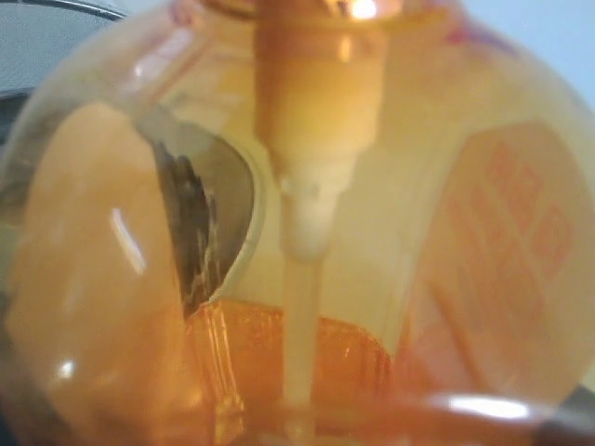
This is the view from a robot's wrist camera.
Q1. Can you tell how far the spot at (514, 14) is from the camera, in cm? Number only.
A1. 41.0

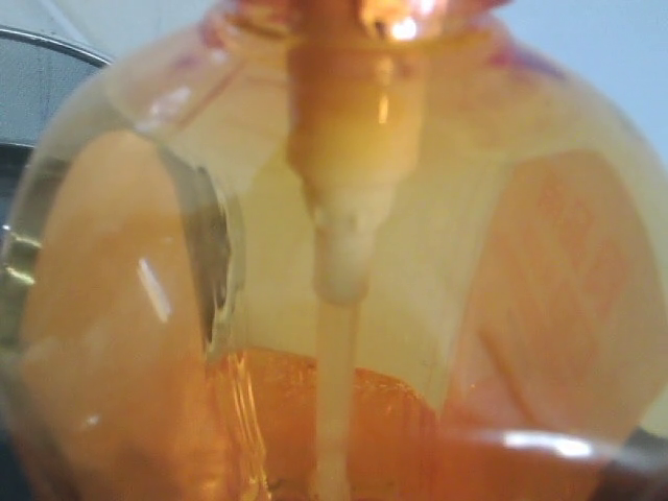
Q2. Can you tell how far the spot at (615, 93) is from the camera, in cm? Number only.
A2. 36.6

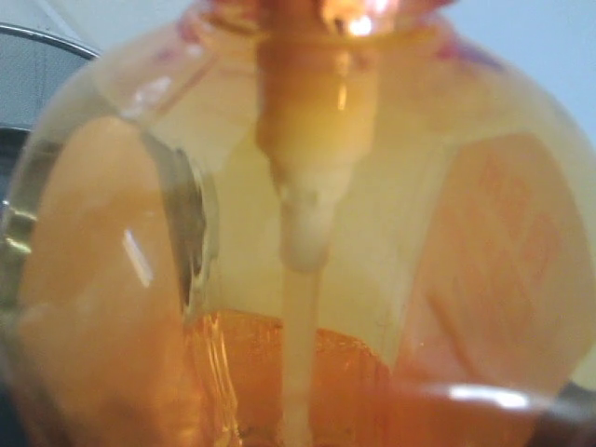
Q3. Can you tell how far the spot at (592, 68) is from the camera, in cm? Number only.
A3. 34.3

